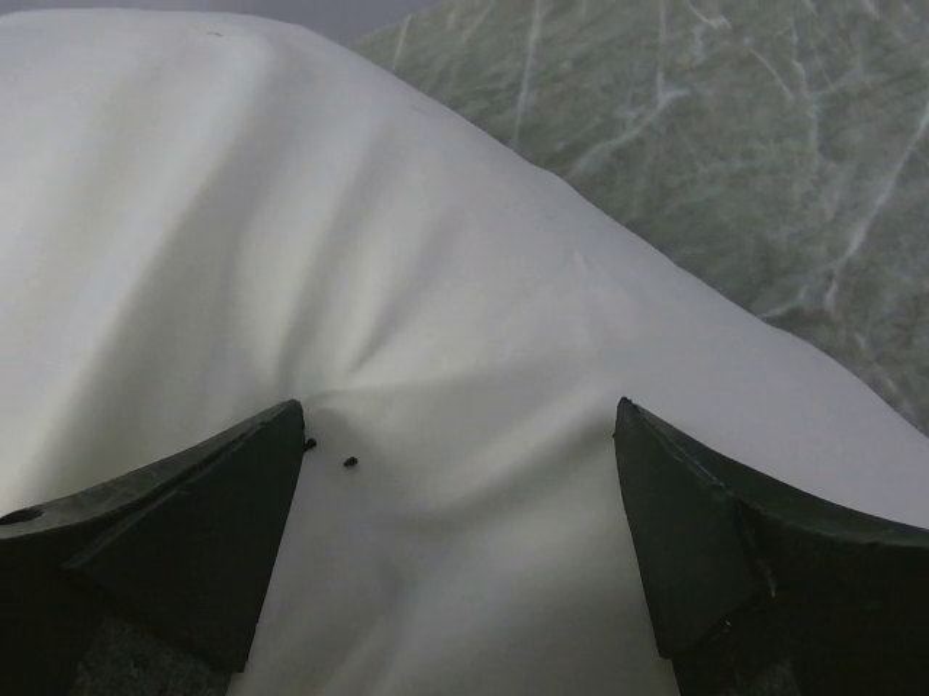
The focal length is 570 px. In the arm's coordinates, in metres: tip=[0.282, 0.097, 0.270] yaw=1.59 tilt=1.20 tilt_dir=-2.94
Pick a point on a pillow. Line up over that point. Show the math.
Pillow: pixel (291, 216)
Where the gripper would land: (470, 420)
Offset right in the picture ≈ -0.057 m
Offset up in the picture ≈ 0.067 m
Picture right, in the arm's axes = (cos(yaw), sin(yaw)) = (cos(1.59), sin(1.59)) = (-0.019, 1.000)
Picture up, in the arm's axes = (-sin(yaw), cos(yaw)) = (-1.000, -0.019)
Move = offset right × picture right + offset up × picture up = -0.057 × (-0.019, 1.000) + 0.067 × (-1.000, -0.019) = (-0.066, -0.058) m
New position = tip + move = (0.282, 0.097) + (-0.066, -0.058) = (0.216, 0.039) m
Length of the move = √((-0.066)² + (-0.058)²) = 0.088 m
Already lined up (within 0.02 m)? 0.088 ≥ 0.02, so no
